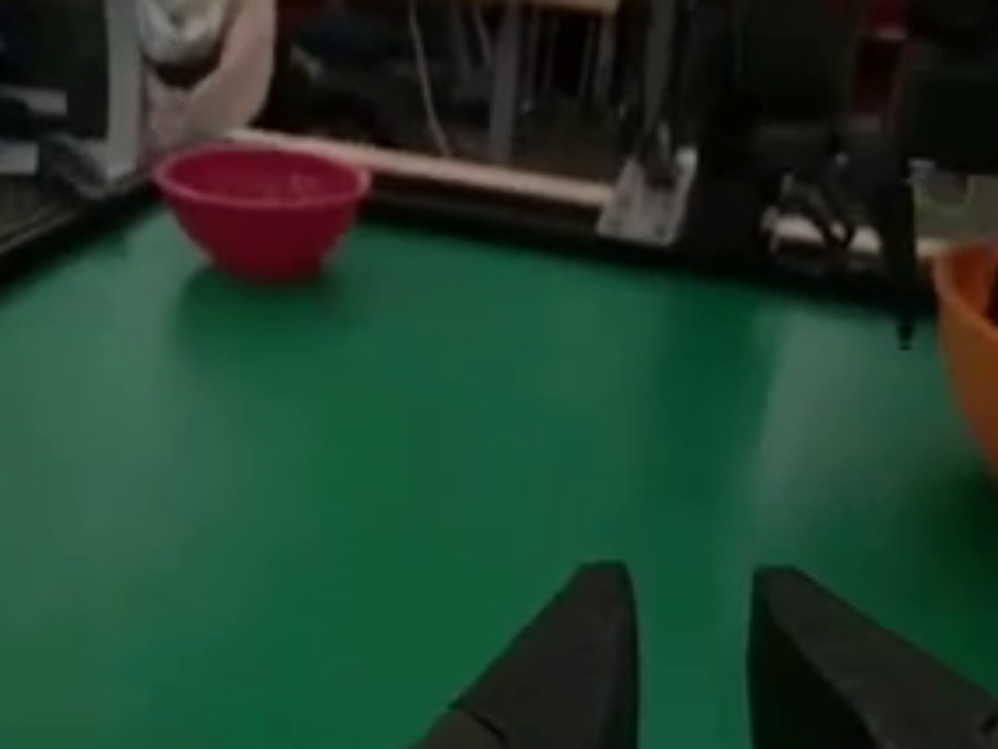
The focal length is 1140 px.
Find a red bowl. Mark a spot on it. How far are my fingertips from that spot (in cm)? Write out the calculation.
Where the fingertips would meet: pixel (712, 626), depth ≈ 11.0 cm
Red bowl: pixel (260, 201), depth ≈ 60.2 cm
Ahead = object depth - fingertip depth = 60.2 - 11.0 = 49.2 cm
Right of the fingertips ≈ -19.4 cm
Down from the fingertips ≈ -14.0 cm
Total distance = sqrt(ahead^2 + right^2 + down^2) = sqrt(49.2^2 + (-19.4)^2 + (-14.0)^2) = 54.7 cm
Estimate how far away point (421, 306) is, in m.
0.620
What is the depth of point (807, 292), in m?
0.712
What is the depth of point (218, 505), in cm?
42.5
